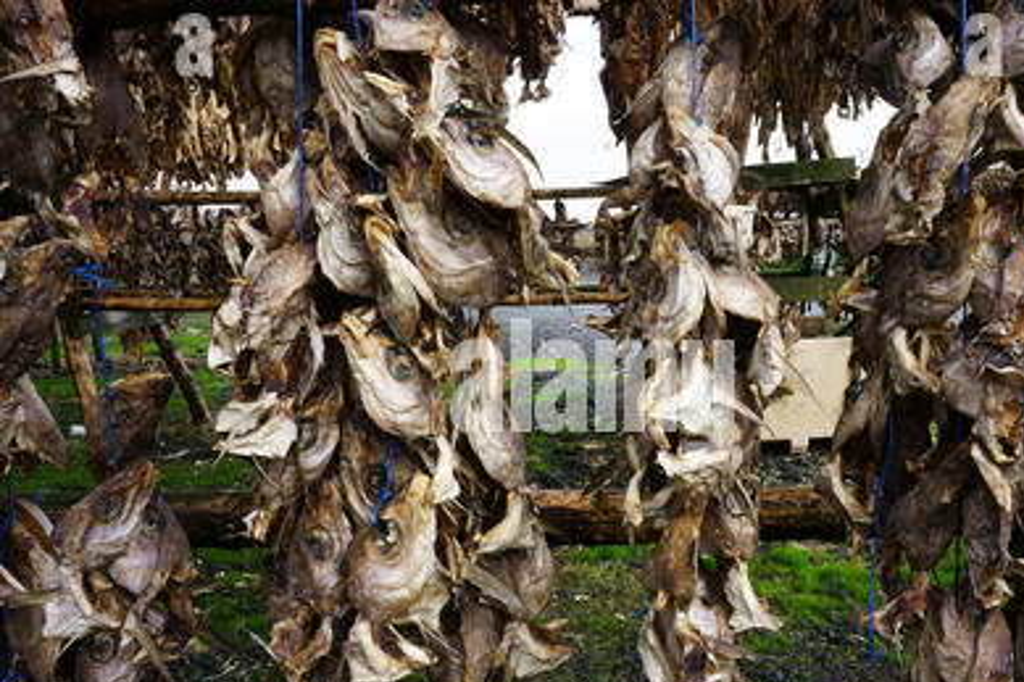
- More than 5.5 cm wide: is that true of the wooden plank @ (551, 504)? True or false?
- True.
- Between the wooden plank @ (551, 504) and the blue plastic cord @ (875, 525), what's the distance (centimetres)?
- 106 cm.
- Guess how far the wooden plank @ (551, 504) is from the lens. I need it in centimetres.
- 272 cm.
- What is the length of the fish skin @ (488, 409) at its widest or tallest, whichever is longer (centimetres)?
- 30 cm.
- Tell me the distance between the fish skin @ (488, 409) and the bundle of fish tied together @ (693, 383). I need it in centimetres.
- 37 cm.
